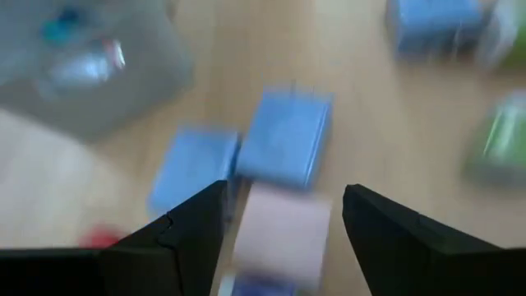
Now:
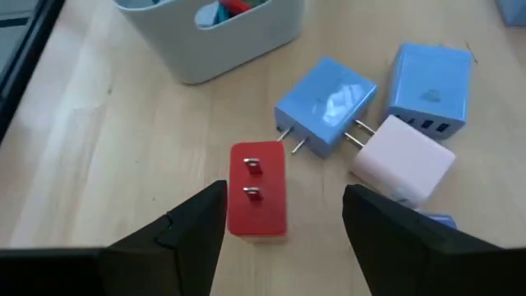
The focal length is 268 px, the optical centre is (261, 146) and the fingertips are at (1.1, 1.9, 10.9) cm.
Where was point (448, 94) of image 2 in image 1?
[293, 148]
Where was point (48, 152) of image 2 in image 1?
out of view
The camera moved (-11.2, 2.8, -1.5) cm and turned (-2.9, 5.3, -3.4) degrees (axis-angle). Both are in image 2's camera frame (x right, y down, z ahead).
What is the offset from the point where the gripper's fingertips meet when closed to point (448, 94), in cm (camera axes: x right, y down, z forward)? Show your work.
Match in image 1: (293, 148)
Lens distortion: small
Without the rotation = (293, 148) rotated by (2.9, -5.3, 3.4) degrees = (268, 136)
Shift in x = 268 - 448 = -180 px
Pixels from centre = 268 - 261 = 7 px
Depth = (focal length * move right - pixels from centre * move ahead) / shift = (268 * (-11.2) - 7 * (-1.5)) / (-180) = (-3001.6 - (-10.5)) / (-180) = -2991.1 / (-180) = 16.6 cm
Right of the camera = (x - centre x) * depth / focal length = (448 - 261) * 16.6 / 268 = 11.6 cm
Down from the camera = (y - centre y) * depth / focal length = (94 - 146) * 16.6 / 268 = -3.2 cm
From the fingertips = (right, down, depth) - fingertips = (11.6, -3.2, 16.6) - (1.1, 1.9, 10.9) = (10.5, -5.1, 5.7) cm
Between the fingers? no
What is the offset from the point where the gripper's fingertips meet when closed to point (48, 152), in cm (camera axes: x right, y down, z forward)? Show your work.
Match in image 1: out of view, so can't triangulate
Depth ~ 21.8 cm
Right of the camera ~ -17.6 cm
Down from the camera ~ 0.5 cm
From the fingertips = (right, down, depth) - fingertips = (-17.6, 0.5, 21.8) - (1.1, 1.9, 10.9) = (-18.7, -1.4, 10.9) cm
Between the fingers? no
